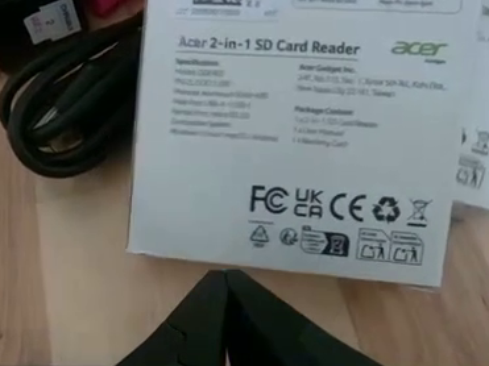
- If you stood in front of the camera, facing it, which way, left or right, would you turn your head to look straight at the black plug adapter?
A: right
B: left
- A
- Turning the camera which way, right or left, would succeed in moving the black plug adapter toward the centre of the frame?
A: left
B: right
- A
